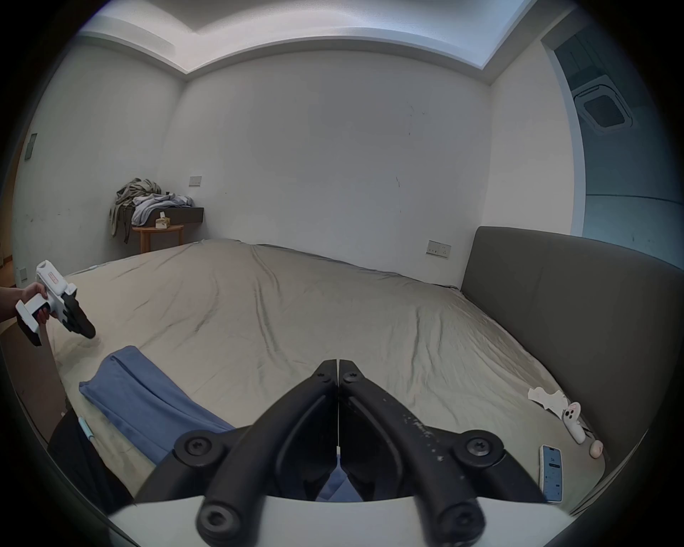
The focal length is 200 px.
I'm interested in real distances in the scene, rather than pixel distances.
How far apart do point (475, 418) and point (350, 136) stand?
1.630 metres

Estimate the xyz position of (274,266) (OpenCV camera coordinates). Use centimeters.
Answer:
(-36.8, -4.4, 106.4)

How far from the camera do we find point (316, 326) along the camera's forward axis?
0.591 m

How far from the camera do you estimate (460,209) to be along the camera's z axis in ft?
4.131

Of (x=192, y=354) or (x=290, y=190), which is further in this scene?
(x=290, y=190)

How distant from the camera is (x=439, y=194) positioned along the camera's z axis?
1260 mm

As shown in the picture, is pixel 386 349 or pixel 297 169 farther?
pixel 297 169

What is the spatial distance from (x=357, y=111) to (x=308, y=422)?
168.9 cm

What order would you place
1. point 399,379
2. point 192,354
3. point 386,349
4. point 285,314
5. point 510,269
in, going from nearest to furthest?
point 192,354, point 399,379, point 386,349, point 285,314, point 510,269

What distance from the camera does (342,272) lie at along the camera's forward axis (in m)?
1.200

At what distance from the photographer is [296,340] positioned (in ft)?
1.635

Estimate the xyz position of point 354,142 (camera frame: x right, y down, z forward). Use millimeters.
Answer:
(86, -945, 1252)

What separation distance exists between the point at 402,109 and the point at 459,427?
1759 mm

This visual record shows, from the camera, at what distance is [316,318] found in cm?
63.3

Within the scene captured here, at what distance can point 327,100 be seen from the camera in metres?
1.179

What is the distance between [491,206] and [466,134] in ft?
1.940

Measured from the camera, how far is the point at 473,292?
3.726ft

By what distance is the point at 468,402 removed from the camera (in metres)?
0.347

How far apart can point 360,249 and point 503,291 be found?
97.3 centimetres

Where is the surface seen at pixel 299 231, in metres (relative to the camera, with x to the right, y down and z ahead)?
(-0.321, -0.321, 1.471)

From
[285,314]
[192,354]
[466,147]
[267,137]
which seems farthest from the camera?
[267,137]

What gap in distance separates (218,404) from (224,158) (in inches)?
73.69
